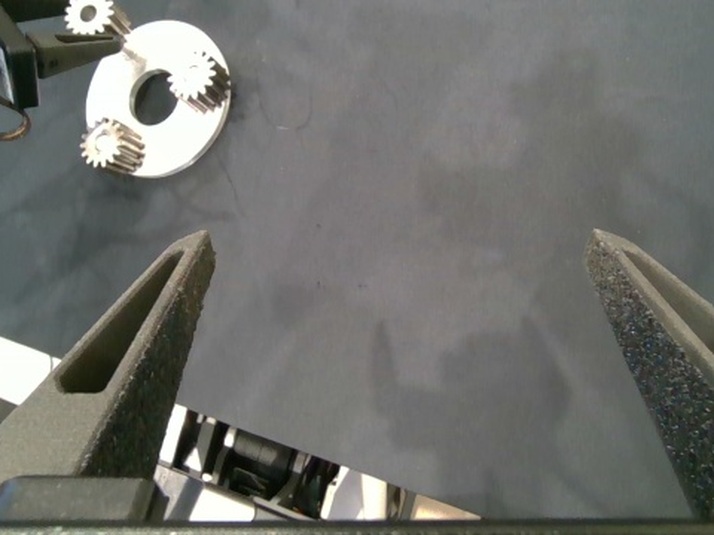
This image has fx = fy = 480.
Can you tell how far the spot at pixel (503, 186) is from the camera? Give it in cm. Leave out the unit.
34.5
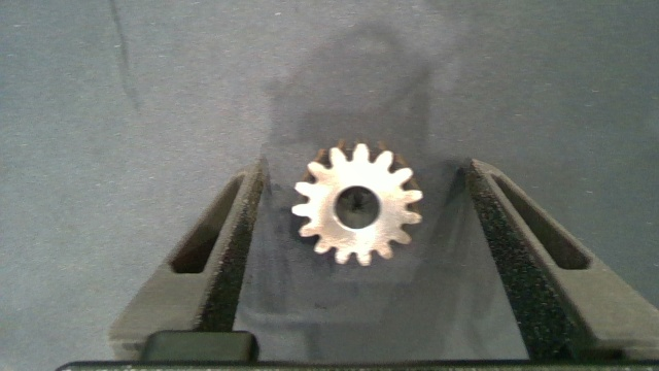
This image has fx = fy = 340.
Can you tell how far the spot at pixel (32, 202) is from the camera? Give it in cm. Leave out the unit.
14.3
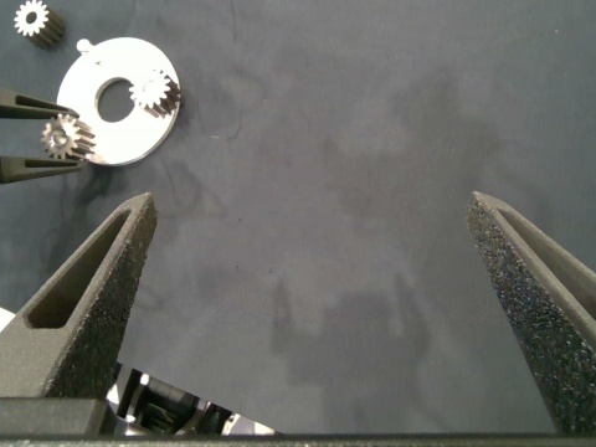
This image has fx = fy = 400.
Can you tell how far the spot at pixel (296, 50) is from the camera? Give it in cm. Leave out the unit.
39.7
